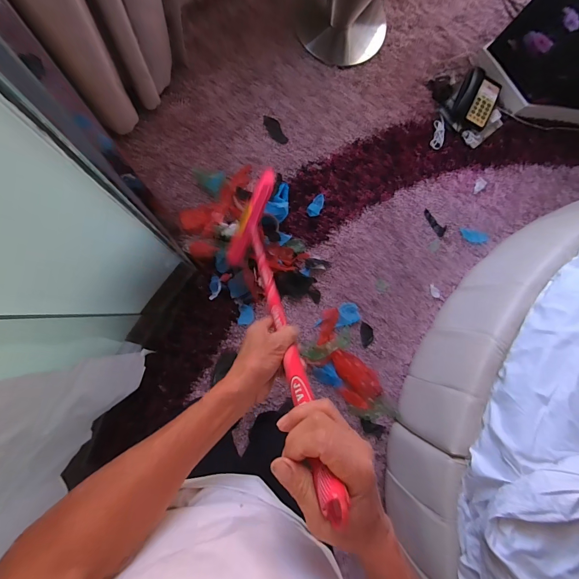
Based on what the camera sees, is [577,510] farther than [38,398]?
Yes

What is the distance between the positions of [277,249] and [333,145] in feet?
1.570

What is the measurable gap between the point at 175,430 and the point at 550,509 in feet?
2.833

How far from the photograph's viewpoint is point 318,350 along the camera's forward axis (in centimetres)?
119.6

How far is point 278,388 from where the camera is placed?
3.926 ft

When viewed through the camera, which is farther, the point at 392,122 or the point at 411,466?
the point at 392,122

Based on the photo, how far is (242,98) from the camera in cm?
123.2

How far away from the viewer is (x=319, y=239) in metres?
1.247

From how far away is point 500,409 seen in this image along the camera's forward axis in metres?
0.880

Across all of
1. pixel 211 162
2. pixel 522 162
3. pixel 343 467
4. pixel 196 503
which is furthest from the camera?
pixel 522 162

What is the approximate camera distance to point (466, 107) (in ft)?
4.215

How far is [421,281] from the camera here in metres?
1.306

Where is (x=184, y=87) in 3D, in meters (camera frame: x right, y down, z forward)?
(-0.384, -0.739, 1.194)

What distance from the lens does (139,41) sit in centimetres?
93.0

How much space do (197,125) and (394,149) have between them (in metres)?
0.761

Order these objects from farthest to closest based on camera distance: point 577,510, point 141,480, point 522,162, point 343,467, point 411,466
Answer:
point 522,162
point 411,466
point 577,510
point 141,480
point 343,467

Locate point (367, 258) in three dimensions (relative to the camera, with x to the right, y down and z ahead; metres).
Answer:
(0.305, -0.121, 1.277)

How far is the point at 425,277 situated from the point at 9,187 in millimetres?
1284

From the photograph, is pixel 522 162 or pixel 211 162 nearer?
pixel 211 162

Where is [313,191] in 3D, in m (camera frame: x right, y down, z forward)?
(0.091, -0.374, 1.248)

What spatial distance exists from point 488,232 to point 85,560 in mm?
1565

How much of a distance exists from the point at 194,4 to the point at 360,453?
1.571 meters

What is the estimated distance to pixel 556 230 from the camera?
1120mm
